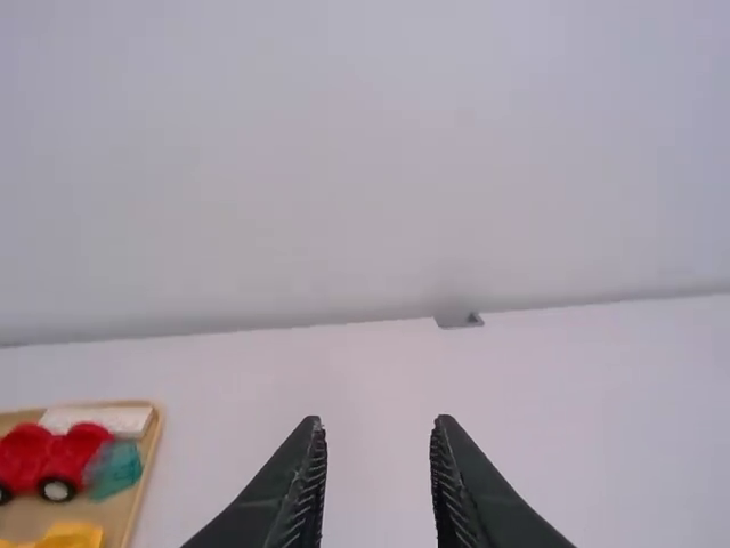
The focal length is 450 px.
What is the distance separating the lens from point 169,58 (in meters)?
0.448

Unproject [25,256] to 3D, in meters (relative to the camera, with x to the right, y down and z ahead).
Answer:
(-0.400, -0.025, 0.504)

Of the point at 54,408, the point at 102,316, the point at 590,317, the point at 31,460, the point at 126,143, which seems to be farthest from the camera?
the point at 590,317

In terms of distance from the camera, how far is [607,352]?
1.864 feet

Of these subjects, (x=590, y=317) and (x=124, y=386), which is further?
(x=590, y=317)

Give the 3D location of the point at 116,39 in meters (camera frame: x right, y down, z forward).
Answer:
(-0.253, -0.234, 0.432)

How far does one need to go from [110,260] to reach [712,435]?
0.687 metres

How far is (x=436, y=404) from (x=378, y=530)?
0.154 metres

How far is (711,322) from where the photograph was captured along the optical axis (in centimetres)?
63.8

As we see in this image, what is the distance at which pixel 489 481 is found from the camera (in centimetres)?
6.5

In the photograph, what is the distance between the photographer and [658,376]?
52.7 centimetres

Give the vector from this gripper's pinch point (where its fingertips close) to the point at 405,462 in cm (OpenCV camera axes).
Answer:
(2.7, 13.4, 31.1)

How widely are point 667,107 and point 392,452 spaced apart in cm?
56.2

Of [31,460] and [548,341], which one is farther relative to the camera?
[548,341]

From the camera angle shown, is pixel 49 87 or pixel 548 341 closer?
pixel 49 87

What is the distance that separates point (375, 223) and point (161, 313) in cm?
29.9

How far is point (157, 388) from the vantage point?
1.555 ft

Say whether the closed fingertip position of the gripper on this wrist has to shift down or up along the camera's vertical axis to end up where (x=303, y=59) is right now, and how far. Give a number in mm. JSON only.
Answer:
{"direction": "up", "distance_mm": 268}

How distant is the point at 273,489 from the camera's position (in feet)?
0.205

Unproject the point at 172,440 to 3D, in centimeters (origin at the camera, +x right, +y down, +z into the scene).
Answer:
(-19.0, 15.2, 41.5)

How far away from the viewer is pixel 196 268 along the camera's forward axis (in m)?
0.552

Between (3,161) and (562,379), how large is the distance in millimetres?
652

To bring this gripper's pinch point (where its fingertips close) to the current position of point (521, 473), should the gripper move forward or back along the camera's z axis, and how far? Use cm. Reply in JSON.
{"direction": "forward", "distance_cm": 30.5}

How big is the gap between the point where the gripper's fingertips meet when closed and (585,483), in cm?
38.1

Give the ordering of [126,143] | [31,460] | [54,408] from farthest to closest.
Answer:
1. [126,143]
2. [54,408]
3. [31,460]

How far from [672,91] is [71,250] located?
77.1 cm

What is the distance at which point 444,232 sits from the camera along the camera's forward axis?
598 mm
